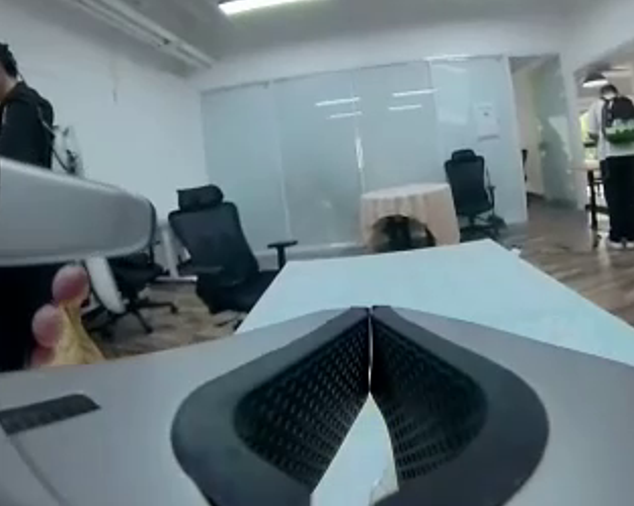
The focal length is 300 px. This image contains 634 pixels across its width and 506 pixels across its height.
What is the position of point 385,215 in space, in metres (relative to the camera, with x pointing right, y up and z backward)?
(0.640, 0.336, -2.839)

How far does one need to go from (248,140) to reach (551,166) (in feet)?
14.421

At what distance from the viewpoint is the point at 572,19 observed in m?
2.282

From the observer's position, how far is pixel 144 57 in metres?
2.963

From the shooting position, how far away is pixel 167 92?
132.26 inches

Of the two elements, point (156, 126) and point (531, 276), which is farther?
point (156, 126)

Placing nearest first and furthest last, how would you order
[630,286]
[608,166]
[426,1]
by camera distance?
[630,286], [608,166], [426,1]

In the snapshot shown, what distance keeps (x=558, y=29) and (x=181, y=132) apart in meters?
5.306

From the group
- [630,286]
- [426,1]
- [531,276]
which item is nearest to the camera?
[531,276]

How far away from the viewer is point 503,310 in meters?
0.615

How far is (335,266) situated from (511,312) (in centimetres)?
63.4

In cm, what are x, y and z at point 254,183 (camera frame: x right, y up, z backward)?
(-81.3, 85.4, -387.6)

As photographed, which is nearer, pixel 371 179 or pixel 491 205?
pixel 491 205

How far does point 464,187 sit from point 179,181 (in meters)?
3.411

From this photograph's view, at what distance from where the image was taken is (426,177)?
3.467m

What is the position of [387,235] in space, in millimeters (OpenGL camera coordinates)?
(768, 170, -3343)

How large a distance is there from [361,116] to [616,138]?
2779mm

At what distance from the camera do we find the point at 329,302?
84.7 centimetres

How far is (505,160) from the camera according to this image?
10.572ft

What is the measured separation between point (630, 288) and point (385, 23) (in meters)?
3.803

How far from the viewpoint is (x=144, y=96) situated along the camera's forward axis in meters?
3.052

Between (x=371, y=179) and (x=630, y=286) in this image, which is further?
(x=371, y=179)

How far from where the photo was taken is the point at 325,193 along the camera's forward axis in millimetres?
3741
